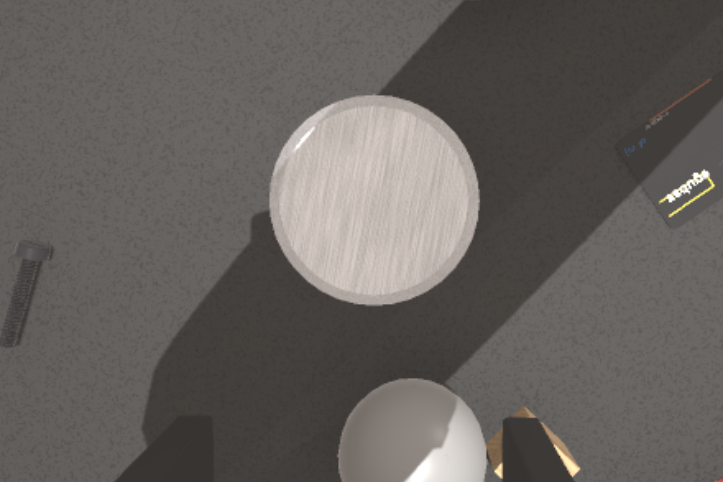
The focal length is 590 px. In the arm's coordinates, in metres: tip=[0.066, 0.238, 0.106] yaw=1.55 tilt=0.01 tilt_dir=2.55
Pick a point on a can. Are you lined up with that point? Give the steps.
Can: at (373, 199)
Where the gripper would land: (383, 299)
Error right in the picture ~ 0.001 m
Error up in the picture ~ 0.053 m
Picture right, in the arm's axes = (cos(yaw), sin(yaw)) = (cos(1.55), sin(1.55)) = (0.021, 1.000)
Picture up, in the arm's axes = (-sin(yaw), cos(yaw)) = (-1.000, 0.021)
Move = error right * picture right + error up * picture up = 0.001 * (0.021, 1.000) + 0.053 * (-1.000, 0.021) = (-0.053, 0.002) m
Goal = tip + move = (0.066, 0.238) + (-0.053, 0.002) = (0.013, 0.240) m
Length of the move = sqrt((-0.053)**2 + 0.002**2) = 0.053 m
Lined up (within 0.02 m)? 0.053 >= 0.02, so no
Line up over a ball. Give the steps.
Ball: at (413, 459)
Where the gripper would land: (383, 299)
Error right in the picture ~ 0.014 m
Error up in the picture ~ -0.054 m
Picture right, in the arm's axes = (cos(yaw), sin(yaw)) = (cos(1.55), sin(1.55)) = (0.021, 1.000)
Picture up, in the arm's axes = (-sin(yaw), cos(yaw)) = (-1.000, 0.021)
Move = error right * picture right + error up * picture up = 0.014 * (0.021, 1.000) + (-0.054) * (-1.000, 0.021) = (0.054, 0.013) m
Goal = tip + move = (0.066, 0.238) + (0.054, 0.013) = (0.120, 0.251) m
Length of the move = sqrt(0.054**2 + 0.013**2) = 0.056 m
Lined up before moving (within 0.02 m)? 0.056 >= 0.02, so no
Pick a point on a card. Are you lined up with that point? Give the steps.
Card: at (713, 139)
Where the gripper would land: (383, 299)
Error right in the picture ~ 0.168 m
Error up in the picture ~ 0.082 m
Picture right, in the arm's axes = (cos(yaw), sin(yaw)) = (cos(1.55), sin(1.55)) = (0.021, 1.000)
Picture up, in the arm's axes = (-sin(yaw), cos(yaw)) = (-1.000, 0.021)
Move = error right * picture right + error up * picture up = 0.168 * (0.021, 1.000) + 0.082 * (-1.000, 0.021) = (-0.078, 0.170) m
Goal = tip + move = (0.066, 0.238) + (-0.078, 0.170) = (-0.012, 0.408) m
Length of the move = sqrt((-0.078)**2 + 0.170**2) = 0.187 m
Lined up (within 0.02 m)? 0.187 >= 0.02, so no
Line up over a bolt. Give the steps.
Bolt: at (22, 288)
Where the gripper would land: (383, 299)
Error right in the picture ~ -0.181 m
Error up in the picture ~ 0.007 m
Picture right, in the arm's axes = (cos(yaw), sin(yaw)) = (cos(1.55), sin(1.55)) = (0.021, 1.000)
Picture up, in the arm's axes = (-sin(yaw), cos(yaw)) = (-1.000, 0.021)
Move = error right * picture right + error up * picture up = -0.181 * (0.021, 1.000) + 0.007 * (-1.000, 0.021) = (-0.011, -0.181) m
Goal = tip + move = (0.066, 0.238) + (-0.011, -0.181) = (0.055, 0.057) m
Length of the move = sqrt((-0.011)**2 + (-0.181)**2) = 0.181 m
Lined up before moving (within 0.02 m)? 0.181 >= 0.02, so no
